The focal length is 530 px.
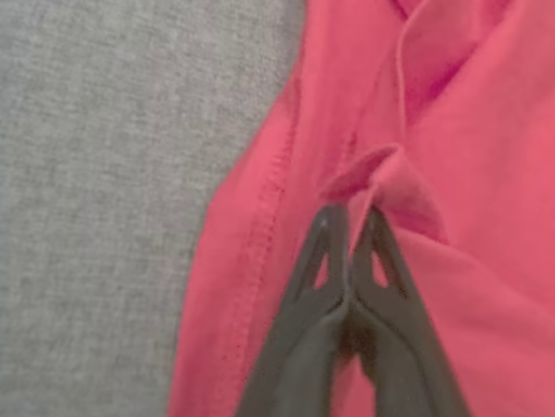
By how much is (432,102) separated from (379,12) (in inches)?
1.38

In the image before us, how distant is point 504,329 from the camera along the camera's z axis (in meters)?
0.133

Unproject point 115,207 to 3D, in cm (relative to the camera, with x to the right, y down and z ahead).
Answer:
(-3.6, 0.0, 12.3)

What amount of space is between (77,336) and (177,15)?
0.267 feet

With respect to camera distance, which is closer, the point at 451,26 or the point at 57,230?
the point at 57,230

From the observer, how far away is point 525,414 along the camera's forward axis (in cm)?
13.2

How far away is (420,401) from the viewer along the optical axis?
0.065 metres

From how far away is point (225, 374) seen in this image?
0.391 ft

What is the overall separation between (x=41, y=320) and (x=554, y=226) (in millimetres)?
149

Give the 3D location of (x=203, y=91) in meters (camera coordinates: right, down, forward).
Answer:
(-0.019, -0.030, 0.136)

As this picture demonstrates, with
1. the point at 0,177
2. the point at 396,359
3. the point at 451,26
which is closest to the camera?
the point at 396,359

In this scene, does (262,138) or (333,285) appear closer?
(333,285)

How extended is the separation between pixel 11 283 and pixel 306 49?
87mm

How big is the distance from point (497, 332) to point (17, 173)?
0.392 ft

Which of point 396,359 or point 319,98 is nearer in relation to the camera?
point 396,359

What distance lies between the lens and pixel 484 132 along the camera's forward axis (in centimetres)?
15.2

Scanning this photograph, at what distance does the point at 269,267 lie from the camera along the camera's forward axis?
123 millimetres

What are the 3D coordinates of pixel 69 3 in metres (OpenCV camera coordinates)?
(-0.050, -0.049, 0.129)

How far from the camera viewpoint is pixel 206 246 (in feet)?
0.411

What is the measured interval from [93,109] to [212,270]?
0.046m

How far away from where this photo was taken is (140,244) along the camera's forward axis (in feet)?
0.405

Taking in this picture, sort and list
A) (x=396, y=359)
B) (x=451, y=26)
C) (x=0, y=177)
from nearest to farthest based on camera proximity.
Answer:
(x=396, y=359), (x=0, y=177), (x=451, y=26)

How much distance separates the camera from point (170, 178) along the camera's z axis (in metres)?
0.129
